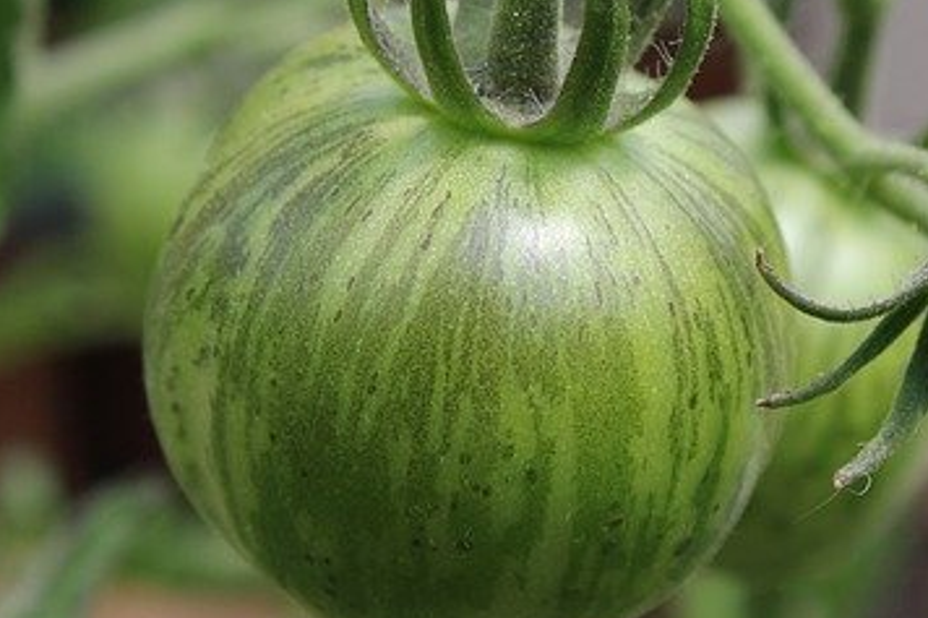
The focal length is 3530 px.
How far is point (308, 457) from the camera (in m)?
0.253
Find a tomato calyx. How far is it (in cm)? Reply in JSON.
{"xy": [603, 1], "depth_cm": 24.4}
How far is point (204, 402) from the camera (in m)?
0.260
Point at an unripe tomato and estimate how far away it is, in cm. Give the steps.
Pixel: (465, 361)
Edges: (157, 282), (772, 439)
Span in the image = √((772 - 157)² + (439 - 282)²) = 635 px
True span ≈ 4.6 cm
Distance = focal length × true span / span in the image = 3530 × 4.6 / 635 = 25.6 cm
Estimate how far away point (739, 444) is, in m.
0.260
